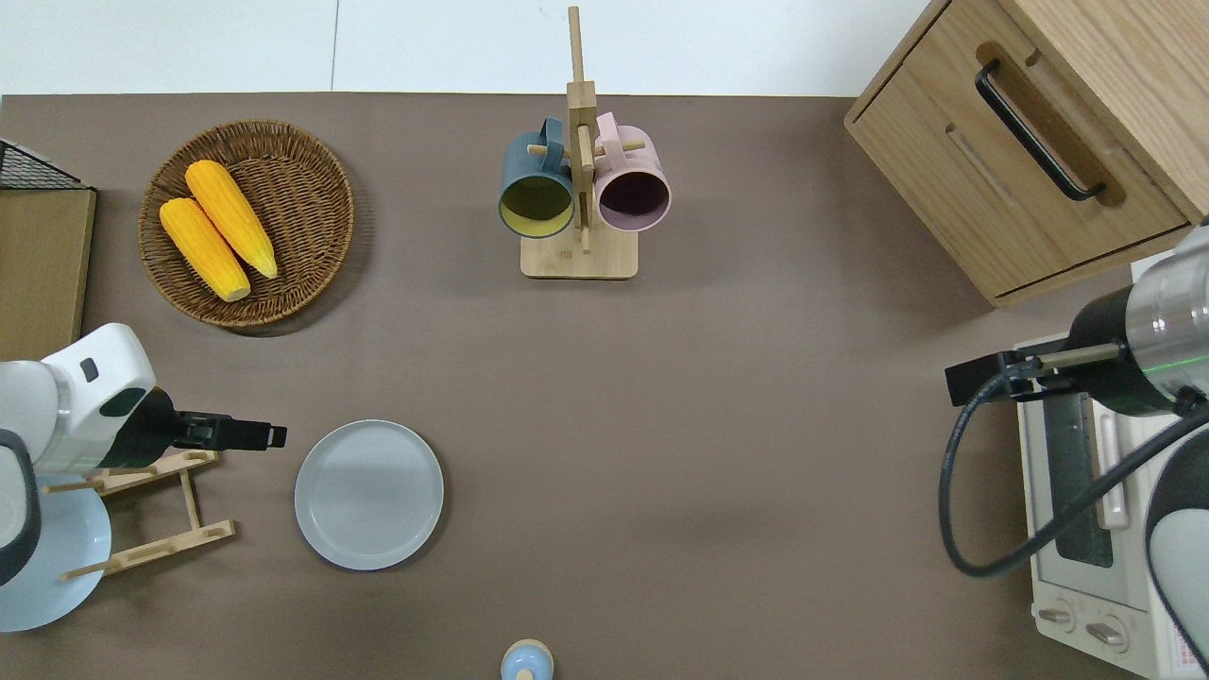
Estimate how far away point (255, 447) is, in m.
0.618
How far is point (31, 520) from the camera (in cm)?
43.4
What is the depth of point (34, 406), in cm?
47.3
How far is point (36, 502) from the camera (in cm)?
44.3
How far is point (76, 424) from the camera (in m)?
0.492
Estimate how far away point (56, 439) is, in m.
0.485
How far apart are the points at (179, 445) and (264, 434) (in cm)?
7.1
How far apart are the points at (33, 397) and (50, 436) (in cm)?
3.1
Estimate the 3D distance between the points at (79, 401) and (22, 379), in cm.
3.7
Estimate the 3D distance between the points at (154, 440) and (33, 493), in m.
0.124
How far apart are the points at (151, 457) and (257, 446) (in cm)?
8.2
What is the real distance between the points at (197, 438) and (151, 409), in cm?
4.9
